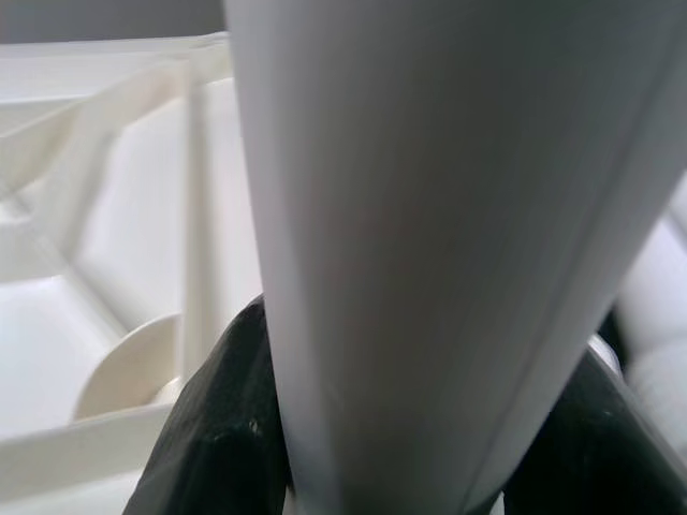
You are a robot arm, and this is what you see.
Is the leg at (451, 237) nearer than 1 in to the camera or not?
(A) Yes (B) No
(B) No
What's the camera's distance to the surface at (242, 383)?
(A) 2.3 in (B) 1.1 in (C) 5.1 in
(A) 2.3 in
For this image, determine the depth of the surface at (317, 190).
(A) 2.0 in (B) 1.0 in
(A) 2.0 in
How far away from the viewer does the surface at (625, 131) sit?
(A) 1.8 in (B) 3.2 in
(A) 1.8 in
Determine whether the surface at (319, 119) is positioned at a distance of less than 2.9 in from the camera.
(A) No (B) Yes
(B) Yes
